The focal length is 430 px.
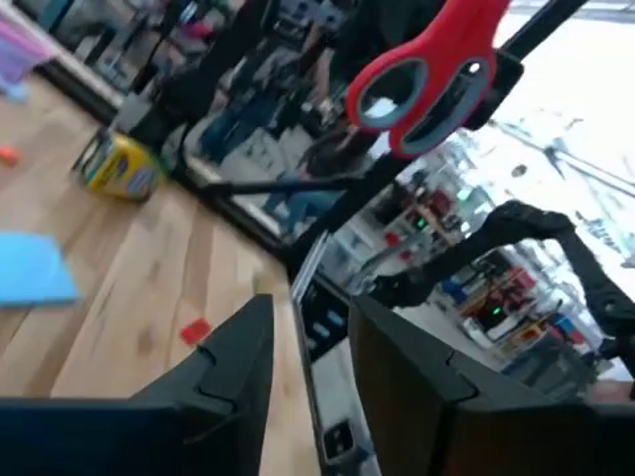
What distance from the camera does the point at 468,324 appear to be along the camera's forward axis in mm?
4572

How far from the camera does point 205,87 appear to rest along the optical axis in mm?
690

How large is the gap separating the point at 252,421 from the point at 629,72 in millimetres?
4315

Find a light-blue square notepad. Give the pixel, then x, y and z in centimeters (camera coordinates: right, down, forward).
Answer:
[23,266], at (-26.4, 2.5, 35.9)

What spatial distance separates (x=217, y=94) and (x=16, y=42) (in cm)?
29.0

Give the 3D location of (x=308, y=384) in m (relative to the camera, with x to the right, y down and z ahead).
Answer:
(-0.014, 0.209, 0.612)

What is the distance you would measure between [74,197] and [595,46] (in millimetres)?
4177

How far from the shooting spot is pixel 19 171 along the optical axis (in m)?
0.446

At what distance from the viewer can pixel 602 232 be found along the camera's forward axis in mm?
4073

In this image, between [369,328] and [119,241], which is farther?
[119,241]

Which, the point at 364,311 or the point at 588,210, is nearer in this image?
the point at 364,311

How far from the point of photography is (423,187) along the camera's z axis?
14.462ft

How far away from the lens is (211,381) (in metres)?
0.062

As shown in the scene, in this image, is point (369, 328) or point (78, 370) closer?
point (369, 328)

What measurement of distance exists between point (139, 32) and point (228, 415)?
1976mm

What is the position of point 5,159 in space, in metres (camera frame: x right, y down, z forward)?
(-0.342, -0.087, 0.439)

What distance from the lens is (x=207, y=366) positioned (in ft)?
0.215

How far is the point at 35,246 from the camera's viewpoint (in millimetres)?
386
